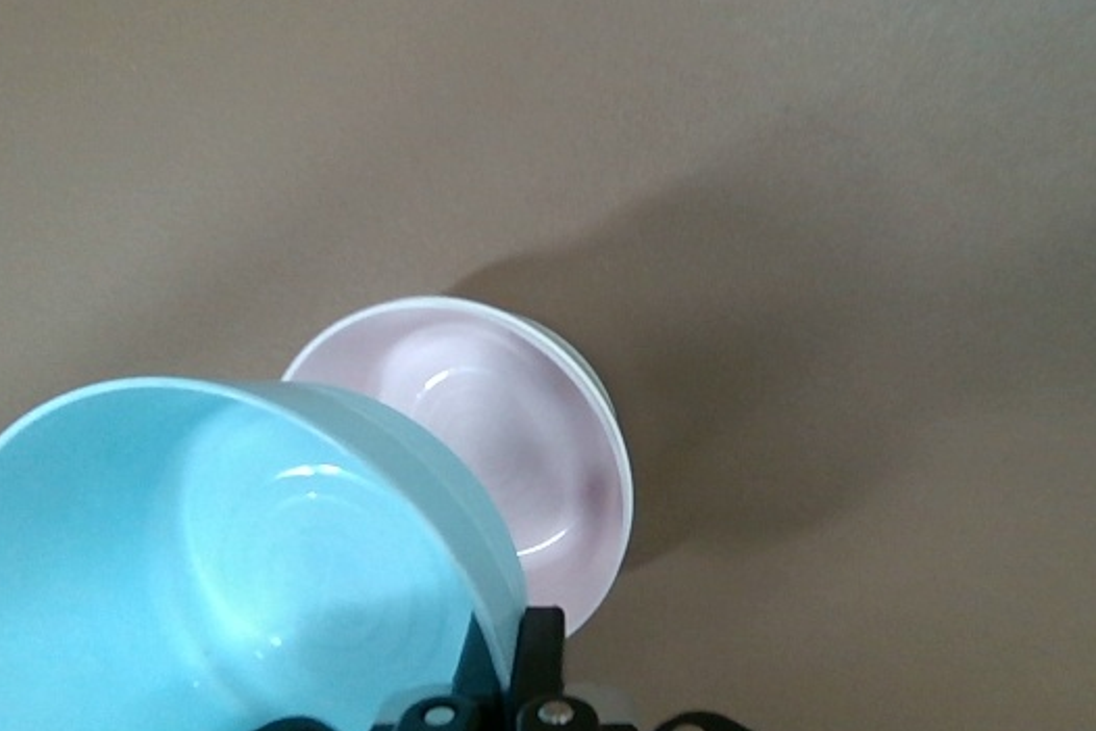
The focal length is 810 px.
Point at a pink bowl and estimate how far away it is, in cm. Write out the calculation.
Location: (494, 427)
Edge pixels: (369, 308), (626, 543)
Apparent size = sqrt((626 - 369)^2 + (543 - 308)^2) = 348 px
Actual size ≈ 10.9 cm
Distance from the camera = focal length * actual size / apparent size = 810 * 10.9 / 348 = 25.4 cm
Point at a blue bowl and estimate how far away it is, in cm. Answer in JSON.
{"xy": [215, 586], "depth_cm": 19.4}
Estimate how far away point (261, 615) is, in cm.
19.5
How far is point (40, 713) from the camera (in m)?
0.169
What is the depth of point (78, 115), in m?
0.304
